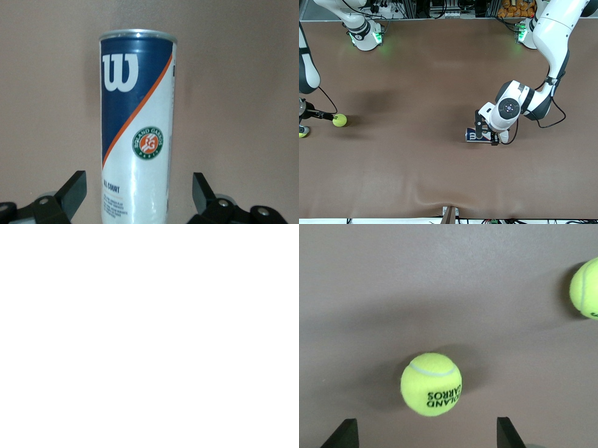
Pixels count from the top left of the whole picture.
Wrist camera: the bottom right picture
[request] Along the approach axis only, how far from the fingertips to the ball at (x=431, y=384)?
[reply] About 7.5 centimetres
